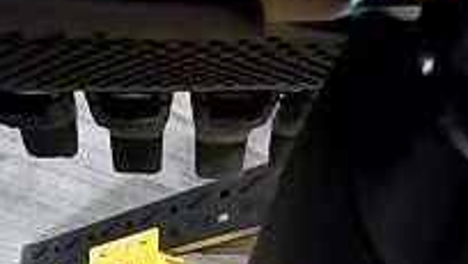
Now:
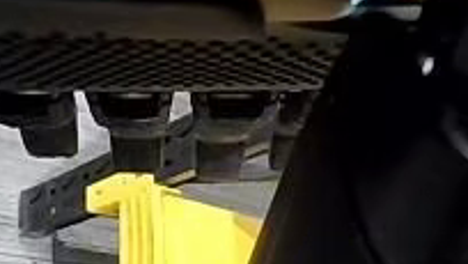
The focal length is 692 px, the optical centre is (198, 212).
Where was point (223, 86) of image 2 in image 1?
on the gripper
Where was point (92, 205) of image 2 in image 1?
out of view
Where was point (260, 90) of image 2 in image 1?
on the gripper
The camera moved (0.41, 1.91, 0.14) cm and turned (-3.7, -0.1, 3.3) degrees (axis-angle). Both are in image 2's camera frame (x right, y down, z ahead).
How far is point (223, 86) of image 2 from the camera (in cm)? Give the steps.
Same point in image 1: it moves with the camera, so can't triangulate
Estimated depth ≈ 8.7 cm
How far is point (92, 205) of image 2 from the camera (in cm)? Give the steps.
Same point in image 1: out of view, so can't triangulate
Estimated depth ≈ 62.8 cm
